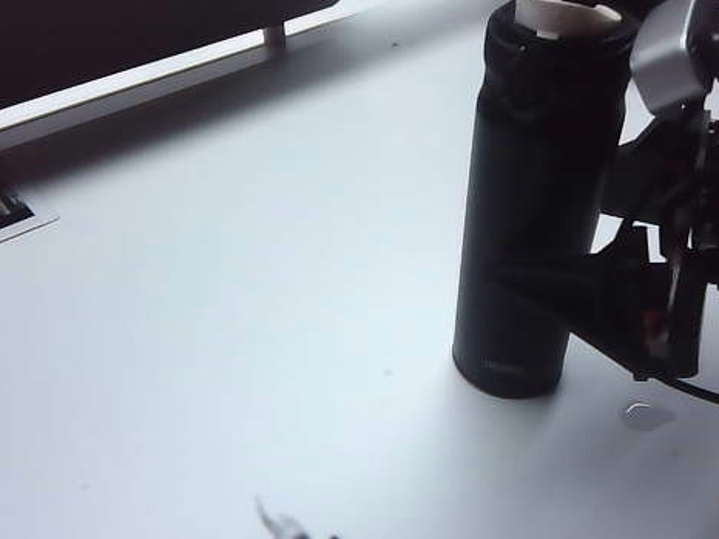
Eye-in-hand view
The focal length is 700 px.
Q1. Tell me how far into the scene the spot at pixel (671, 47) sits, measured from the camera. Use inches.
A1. 9.9 in

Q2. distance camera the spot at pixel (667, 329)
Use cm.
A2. 28.0 cm

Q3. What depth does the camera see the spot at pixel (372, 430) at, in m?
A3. 0.377 m

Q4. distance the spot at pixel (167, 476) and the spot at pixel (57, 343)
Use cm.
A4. 12.8 cm

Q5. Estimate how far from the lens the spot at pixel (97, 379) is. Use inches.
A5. 16.1 in

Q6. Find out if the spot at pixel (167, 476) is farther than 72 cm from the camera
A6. no

